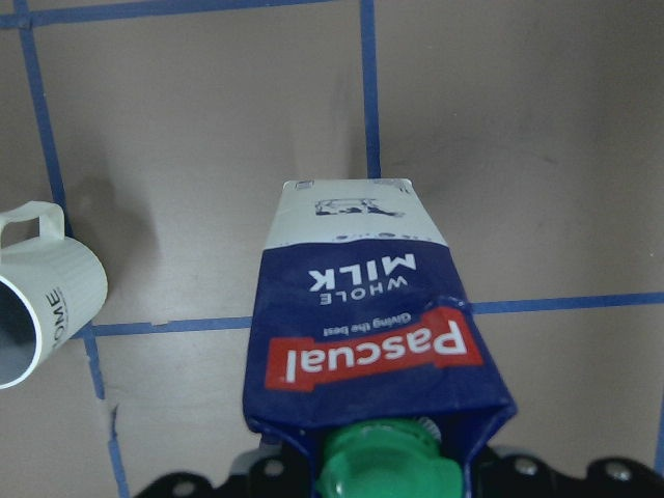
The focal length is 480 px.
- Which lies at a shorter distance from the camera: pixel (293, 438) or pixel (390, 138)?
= pixel (293, 438)
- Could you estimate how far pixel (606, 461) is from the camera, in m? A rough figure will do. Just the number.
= 0.11
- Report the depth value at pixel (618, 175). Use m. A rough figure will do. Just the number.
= 0.36
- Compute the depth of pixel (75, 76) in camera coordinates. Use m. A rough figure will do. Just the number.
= 0.35
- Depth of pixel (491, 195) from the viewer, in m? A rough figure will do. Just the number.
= 0.37
